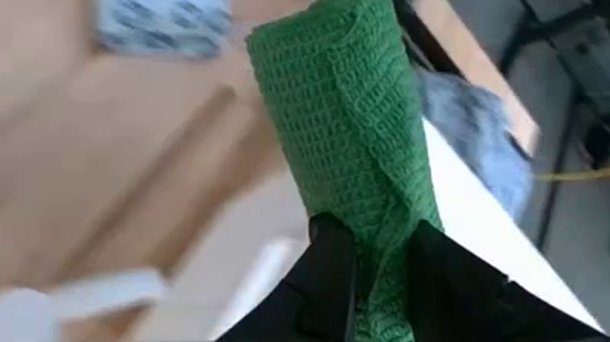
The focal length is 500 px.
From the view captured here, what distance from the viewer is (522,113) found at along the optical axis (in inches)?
32.63

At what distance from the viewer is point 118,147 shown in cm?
40.9

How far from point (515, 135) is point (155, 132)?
1.964 feet

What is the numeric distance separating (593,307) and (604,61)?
1.474 metres

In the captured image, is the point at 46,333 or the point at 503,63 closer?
the point at 46,333

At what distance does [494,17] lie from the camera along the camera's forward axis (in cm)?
252.9

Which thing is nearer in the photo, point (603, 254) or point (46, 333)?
point (46, 333)

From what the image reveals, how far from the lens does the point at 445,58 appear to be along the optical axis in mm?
707

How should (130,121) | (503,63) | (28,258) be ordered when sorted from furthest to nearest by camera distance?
(503,63) → (130,121) → (28,258)

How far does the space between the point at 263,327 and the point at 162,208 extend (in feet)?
1.229

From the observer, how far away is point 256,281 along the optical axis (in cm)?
25.9

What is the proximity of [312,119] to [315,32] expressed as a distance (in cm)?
1.7

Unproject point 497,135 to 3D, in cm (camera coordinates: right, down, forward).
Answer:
(22.9, -4.3, 57.2)

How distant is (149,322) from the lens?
14.55 inches

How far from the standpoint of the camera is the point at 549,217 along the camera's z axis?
2421mm

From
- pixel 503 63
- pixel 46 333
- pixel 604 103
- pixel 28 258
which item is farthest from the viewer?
pixel 604 103

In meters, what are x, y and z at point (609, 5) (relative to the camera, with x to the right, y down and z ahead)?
(0.630, -0.343, 0.967)

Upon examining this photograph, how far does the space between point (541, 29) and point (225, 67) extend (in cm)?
250.8

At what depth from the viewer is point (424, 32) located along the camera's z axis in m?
0.690

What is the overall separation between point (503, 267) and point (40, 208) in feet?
1.132

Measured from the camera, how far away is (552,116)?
8.756 feet

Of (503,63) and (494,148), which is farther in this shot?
(503,63)

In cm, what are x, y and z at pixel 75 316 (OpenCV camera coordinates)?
(-15.5, 9.9, 34.9)
